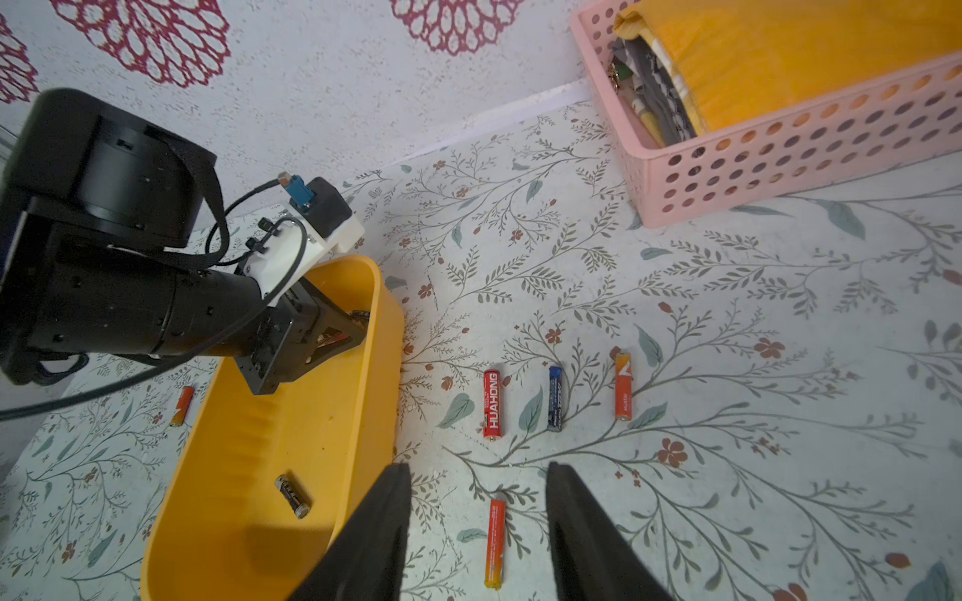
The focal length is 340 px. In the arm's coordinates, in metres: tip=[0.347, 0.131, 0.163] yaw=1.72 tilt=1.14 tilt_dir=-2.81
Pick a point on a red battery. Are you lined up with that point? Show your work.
Red battery: pixel (492, 376)
Where the gripper would land if lowered vertically: (568, 528)
Error right in the picture ≈ -0.042 m
Error up in the picture ≈ 0.092 m
Picture right, in the arm's axes = (cos(yaw), sin(yaw)) = (cos(1.72), sin(1.72)) = (-0.149, 0.989)
Picture up, in the arm's axes = (-sin(yaw), cos(yaw)) = (-0.989, -0.149)
Move = error right * picture right + error up * picture up = -0.042 * (-0.149, 0.989) + 0.092 * (-0.989, -0.149) = (-0.085, -0.055) m
New position = tip + move = (0.347, 0.131) + (-0.085, -0.055) = (0.262, 0.076) m
Length of the move = sqrt((-0.085)^2 + (-0.055)^2) = 0.101 m
Lined up (within 0.02 m)? 0.101 >= 0.02, so no
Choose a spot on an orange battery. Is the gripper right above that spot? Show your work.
Orange battery: pixel (623, 359)
Where the gripper would land if lowered vertically: (568, 528)
Error right in the picture ≈ 0.054 m
Error up in the picture ≈ 0.092 m
Picture right, in the arm's axes = (cos(yaw), sin(yaw)) = (cos(1.72), sin(1.72)) = (-0.149, 0.989)
Picture up, in the arm's axes = (-sin(yaw), cos(yaw)) = (-0.989, -0.149)
Move = error right * picture right + error up * picture up = 0.054 * (-0.149, 0.989) + 0.092 * (-0.989, -0.149) = (-0.099, 0.040) m
New position = tip + move = (0.347, 0.131) + (-0.099, 0.040) = (0.248, 0.171) m
Length of the move = sqrt((-0.099)^2 + 0.040^2) = 0.107 m
Lined up (within 0.02 m)? 0.107 >= 0.02, so no
